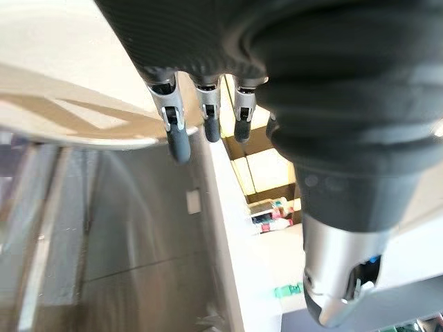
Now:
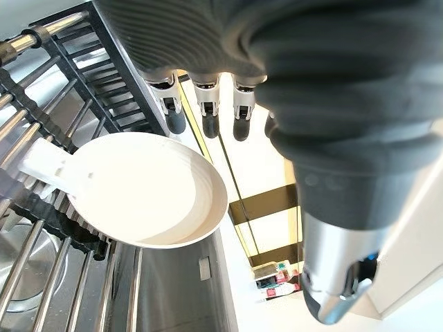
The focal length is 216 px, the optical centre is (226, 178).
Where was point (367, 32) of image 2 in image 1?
on the gripper
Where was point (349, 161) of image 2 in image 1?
on the gripper
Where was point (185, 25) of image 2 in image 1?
on the gripper
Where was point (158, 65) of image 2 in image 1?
on the gripper
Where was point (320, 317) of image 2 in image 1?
on the gripper
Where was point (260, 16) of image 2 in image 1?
on the gripper
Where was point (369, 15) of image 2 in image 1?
on the gripper
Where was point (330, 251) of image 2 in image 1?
on the gripper
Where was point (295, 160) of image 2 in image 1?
on the gripper
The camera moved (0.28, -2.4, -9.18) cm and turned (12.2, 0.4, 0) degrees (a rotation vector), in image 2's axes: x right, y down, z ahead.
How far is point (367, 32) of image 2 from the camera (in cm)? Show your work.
Match in image 1: it moves with the camera, so can't triangulate
Estimated depth ~ 4.1 cm
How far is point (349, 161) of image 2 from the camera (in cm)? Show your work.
Match in image 1: it moves with the camera, so can't triangulate
Estimated depth ~ 5.2 cm
